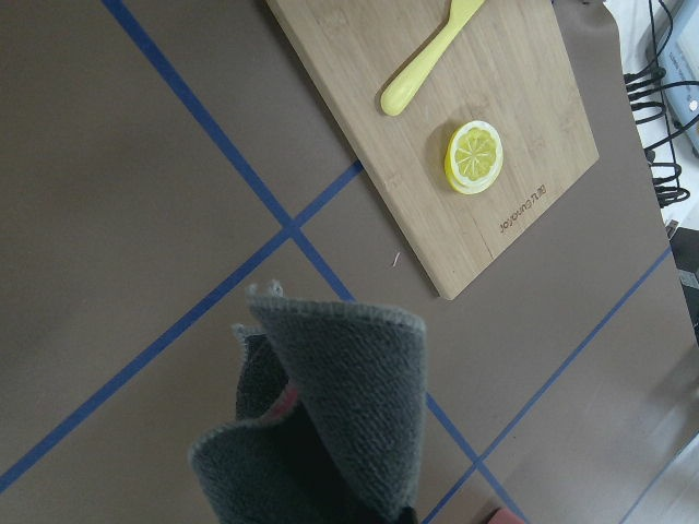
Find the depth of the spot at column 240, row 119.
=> 37.5 cm
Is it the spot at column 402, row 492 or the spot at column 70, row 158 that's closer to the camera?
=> the spot at column 402, row 492
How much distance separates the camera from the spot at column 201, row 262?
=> 38.9 cm
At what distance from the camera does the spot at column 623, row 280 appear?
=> 66.3 cm
